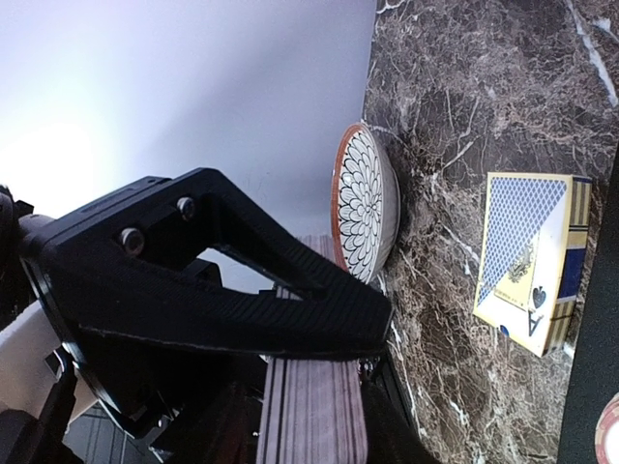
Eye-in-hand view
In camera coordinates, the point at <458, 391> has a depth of 22.3 cm.
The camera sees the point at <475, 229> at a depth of 21.8 cm.
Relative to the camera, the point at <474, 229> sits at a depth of 21.8 cm.
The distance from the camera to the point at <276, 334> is 7.3 cm.
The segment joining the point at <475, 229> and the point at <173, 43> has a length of 45.4 cm.
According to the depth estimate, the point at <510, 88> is 16.8 cm from the camera.
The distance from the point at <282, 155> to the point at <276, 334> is 48.1 cm.
